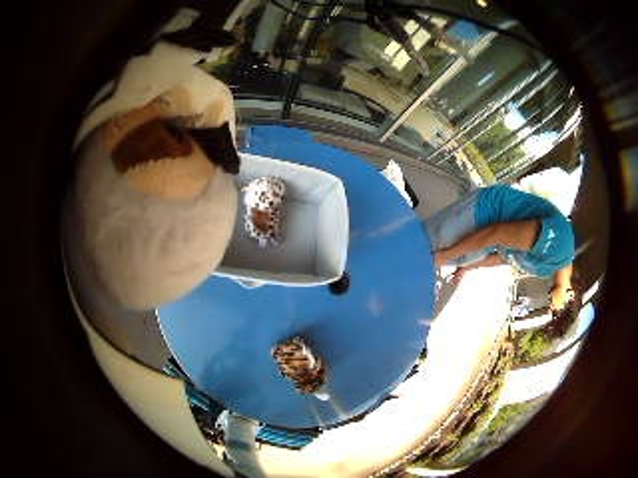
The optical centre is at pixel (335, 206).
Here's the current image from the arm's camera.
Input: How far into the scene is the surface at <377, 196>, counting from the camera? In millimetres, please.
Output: 607 mm
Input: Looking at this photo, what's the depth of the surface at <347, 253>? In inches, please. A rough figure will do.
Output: 18 in
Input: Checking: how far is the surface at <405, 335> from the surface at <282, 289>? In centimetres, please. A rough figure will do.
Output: 49 cm
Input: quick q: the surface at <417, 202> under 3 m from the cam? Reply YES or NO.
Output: YES
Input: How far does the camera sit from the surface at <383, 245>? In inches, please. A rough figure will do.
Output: 21 in
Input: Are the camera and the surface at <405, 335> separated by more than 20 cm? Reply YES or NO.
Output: YES
